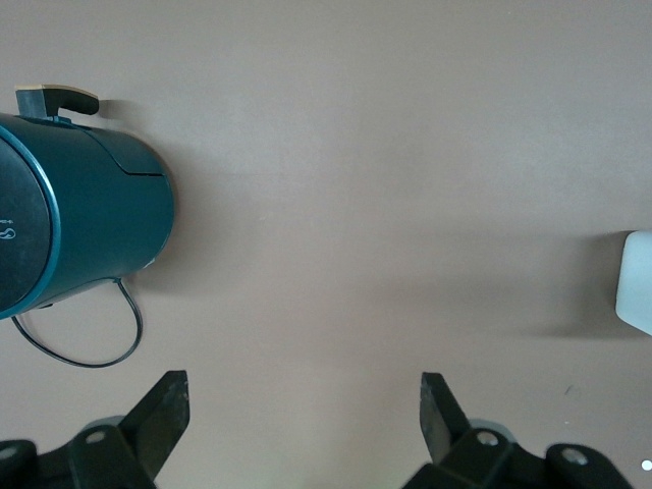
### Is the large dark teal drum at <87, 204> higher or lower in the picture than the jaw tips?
Higher.

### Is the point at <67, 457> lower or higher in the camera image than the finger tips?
Lower.

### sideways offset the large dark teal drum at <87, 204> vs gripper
Left: 24.9 cm.

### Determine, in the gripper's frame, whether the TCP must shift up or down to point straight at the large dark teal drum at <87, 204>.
Up.

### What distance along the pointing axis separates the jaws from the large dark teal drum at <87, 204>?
26.3 cm.

